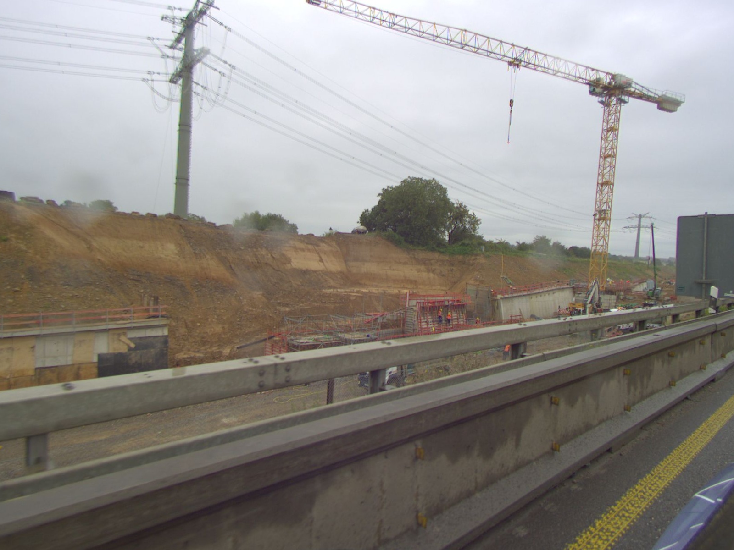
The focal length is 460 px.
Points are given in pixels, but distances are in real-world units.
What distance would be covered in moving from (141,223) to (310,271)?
84.8ft

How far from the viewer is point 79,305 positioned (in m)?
34.0

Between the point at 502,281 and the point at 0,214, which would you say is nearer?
the point at 0,214

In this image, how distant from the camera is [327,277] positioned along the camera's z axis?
240ft

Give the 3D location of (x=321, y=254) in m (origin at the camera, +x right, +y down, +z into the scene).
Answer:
(-7.80, -3.36, 77.41)

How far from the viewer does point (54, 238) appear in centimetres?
3888

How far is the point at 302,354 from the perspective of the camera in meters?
46.1

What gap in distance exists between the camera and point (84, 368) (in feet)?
102

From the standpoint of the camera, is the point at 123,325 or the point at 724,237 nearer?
the point at 724,237

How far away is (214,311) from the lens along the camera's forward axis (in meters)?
51.2

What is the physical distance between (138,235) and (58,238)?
1524 cm

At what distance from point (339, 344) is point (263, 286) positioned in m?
16.8

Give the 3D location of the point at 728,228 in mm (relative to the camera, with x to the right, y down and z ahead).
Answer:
(8812, -1095, 11597)

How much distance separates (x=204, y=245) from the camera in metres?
60.4

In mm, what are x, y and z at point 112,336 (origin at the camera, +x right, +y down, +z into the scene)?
(-18705, 4380, 32576)

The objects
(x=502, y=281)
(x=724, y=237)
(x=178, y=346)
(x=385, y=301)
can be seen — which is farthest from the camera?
(x=502, y=281)

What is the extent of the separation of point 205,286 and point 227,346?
10.6 meters

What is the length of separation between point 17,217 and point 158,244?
1726 centimetres

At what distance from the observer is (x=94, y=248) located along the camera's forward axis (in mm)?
47479

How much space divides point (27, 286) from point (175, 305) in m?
16.6

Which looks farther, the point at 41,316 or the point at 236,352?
the point at 236,352

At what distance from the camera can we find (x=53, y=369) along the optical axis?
98.3 feet

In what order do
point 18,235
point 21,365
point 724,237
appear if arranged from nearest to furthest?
point 724,237, point 21,365, point 18,235
